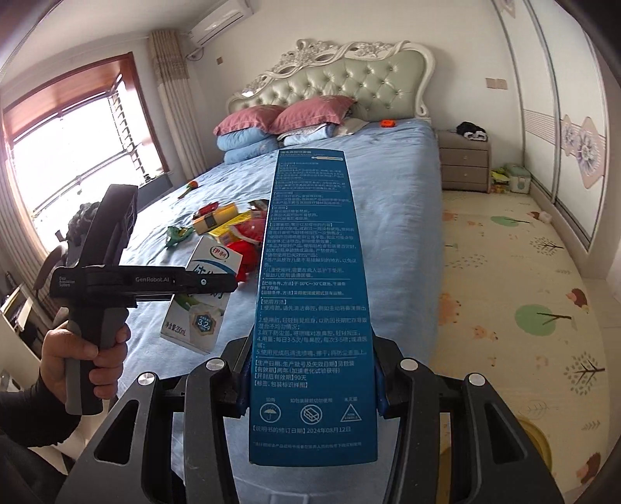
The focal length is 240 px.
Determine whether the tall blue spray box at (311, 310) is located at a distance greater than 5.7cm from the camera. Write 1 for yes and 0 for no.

1

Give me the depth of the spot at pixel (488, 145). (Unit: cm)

116.3

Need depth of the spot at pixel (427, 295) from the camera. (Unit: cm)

27.3

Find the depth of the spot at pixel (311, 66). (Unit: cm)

158.7

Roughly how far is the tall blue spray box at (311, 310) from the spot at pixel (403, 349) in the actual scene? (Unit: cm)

16.1

